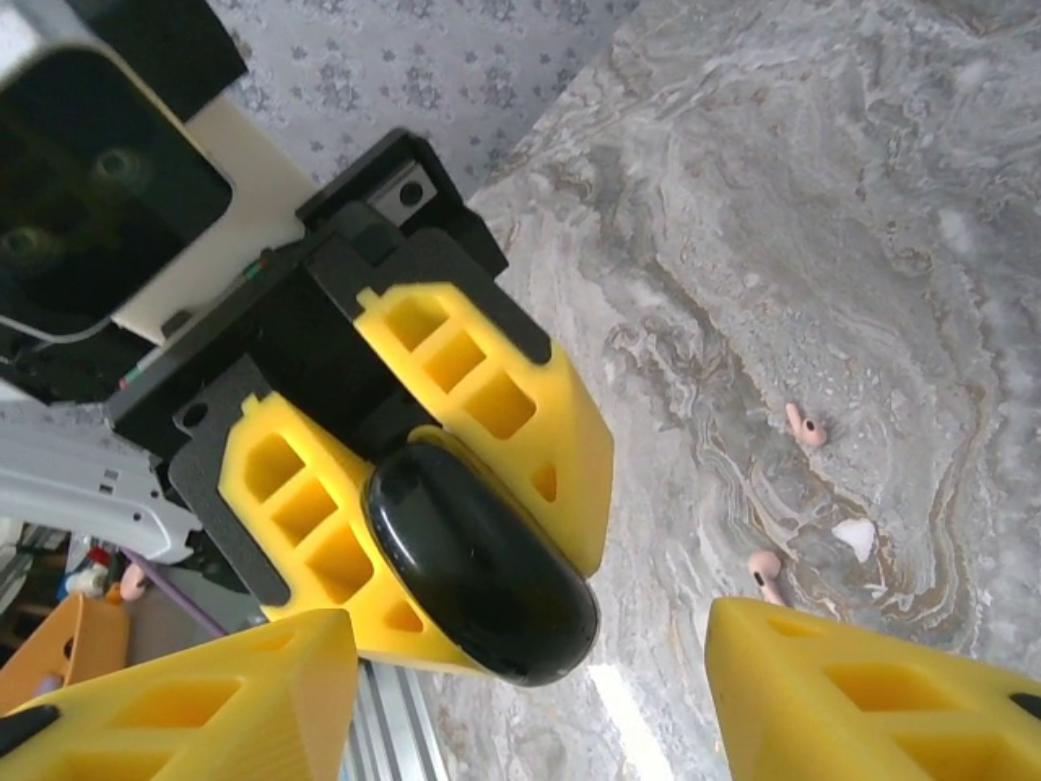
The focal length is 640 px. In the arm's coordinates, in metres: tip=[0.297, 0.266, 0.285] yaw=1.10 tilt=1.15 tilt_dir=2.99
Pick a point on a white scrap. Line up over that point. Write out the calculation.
White scrap: at (854, 536)
Spot straight below the gripper: (530, 631)
Gap right in the image ≈ 0.011 m
Gap up in the image ≈ 0.093 m
Image right, in the arm's axes = (cos(yaw), sin(yaw)) = (cos(1.10), sin(1.10)) = (0.454, 0.891)
Image up, in the arm's axes = (-sin(yaw), cos(yaw)) = (-0.891, 0.454)
Move = gap right · image right + gap up · image up = 0.011 · (0.454, 0.891) + 0.093 · (-0.891, 0.454) = (-0.078, 0.052) m
New position = tip + move = (0.297, 0.266) + (-0.078, 0.052) = (0.219, 0.318) m
Length of the move = √((-0.078)² + 0.052²) = 0.094 m
Lined up before moving (within 0.02 m)? 0.094 ≥ 0.02, so no
